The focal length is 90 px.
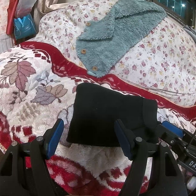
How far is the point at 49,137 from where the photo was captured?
0.071 m

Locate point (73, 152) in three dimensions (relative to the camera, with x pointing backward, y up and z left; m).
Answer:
(-0.164, -0.112, 0.049)

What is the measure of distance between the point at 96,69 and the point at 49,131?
43.1 centimetres

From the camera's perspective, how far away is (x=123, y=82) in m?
0.468

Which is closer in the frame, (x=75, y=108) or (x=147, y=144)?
(x=147, y=144)

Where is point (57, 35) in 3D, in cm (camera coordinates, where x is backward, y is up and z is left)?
(-46.1, 41.3, 25.4)

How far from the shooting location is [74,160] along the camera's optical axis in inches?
5.98

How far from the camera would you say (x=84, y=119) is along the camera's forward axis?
0.158 meters

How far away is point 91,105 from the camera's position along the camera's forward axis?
18.0 cm

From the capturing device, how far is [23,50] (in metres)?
0.314

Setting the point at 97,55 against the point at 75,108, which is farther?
the point at 97,55

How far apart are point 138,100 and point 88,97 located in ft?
0.437

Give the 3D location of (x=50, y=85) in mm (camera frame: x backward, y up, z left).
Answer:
(-327, 48, 182)

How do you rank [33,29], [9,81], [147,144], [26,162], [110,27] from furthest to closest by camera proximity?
[33,29] > [110,27] > [9,81] > [26,162] > [147,144]

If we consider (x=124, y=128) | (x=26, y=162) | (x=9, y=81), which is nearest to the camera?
(x=124, y=128)

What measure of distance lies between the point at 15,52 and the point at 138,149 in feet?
1.866

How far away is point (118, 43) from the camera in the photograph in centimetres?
41.4

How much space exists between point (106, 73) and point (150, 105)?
11.72 inches

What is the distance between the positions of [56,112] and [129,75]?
397mm

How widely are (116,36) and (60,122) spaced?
50.6 centimetres

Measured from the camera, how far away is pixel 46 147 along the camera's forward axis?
0.061 metres

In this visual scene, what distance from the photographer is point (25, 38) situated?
1.828ft

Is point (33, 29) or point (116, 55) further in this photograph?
point (33, 29)
